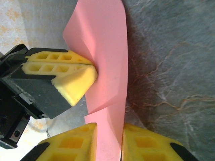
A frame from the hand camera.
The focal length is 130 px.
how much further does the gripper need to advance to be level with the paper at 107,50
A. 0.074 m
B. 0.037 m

B

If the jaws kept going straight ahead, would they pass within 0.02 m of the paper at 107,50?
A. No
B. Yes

A

